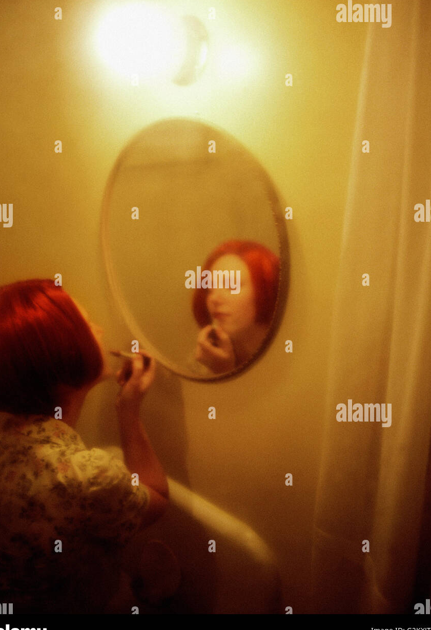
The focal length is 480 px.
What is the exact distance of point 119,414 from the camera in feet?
3.41

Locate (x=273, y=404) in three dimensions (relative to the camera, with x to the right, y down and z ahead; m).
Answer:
(0.12, 0.19, 1.01)

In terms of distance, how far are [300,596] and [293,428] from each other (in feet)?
1.15

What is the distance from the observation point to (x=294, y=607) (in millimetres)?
1016

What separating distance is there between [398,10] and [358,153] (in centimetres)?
23

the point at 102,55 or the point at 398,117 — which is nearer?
the point at 398,117

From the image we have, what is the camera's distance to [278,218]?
92cm

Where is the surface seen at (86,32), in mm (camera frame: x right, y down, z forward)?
(-281, -615, 1027)

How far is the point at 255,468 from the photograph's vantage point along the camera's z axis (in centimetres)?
104

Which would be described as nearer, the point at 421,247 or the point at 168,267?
the point at 421,247

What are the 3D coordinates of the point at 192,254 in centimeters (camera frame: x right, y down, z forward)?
(-5, -13, 101)

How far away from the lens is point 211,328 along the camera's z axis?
1.01 meters

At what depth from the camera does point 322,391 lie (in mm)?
984

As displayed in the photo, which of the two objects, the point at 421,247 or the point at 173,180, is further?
the point at 173,180

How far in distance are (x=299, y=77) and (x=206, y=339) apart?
551mm

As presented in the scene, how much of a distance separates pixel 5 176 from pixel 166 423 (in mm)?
677

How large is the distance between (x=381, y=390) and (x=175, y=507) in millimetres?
524

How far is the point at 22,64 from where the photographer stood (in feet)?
3.47

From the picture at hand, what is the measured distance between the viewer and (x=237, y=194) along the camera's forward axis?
3.11 ft

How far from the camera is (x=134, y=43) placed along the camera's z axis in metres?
0.99

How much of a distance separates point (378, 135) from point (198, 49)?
16.1 inches
